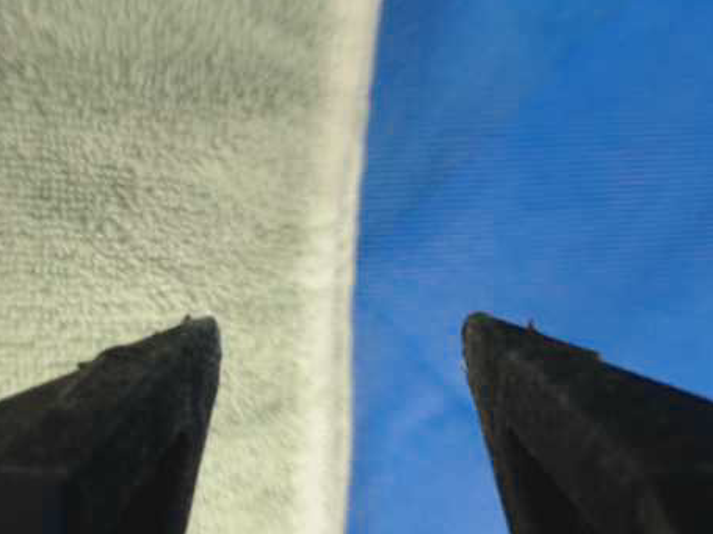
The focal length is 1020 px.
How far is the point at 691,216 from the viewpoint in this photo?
0.848 feet

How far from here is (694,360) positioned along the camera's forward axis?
0.870 ft

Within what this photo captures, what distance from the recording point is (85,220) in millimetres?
222

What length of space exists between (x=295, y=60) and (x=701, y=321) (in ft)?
0.41

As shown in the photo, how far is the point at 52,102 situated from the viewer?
21.7cm

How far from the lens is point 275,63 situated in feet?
0.74

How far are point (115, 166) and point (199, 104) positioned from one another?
0.91 inches

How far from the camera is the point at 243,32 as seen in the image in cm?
22.4

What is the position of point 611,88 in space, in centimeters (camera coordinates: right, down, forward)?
(6.1, -4.3, 24.7)

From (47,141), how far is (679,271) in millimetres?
156

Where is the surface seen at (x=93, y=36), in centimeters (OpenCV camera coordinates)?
(-5.6, -4.9, 21.7)

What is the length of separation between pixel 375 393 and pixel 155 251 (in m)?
0.06

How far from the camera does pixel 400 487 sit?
0.25 metres

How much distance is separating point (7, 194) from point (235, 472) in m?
0.08

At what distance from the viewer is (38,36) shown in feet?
0.70

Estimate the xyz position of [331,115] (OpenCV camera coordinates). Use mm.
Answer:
(-6, -34, 232)

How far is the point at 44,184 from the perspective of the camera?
219 mm
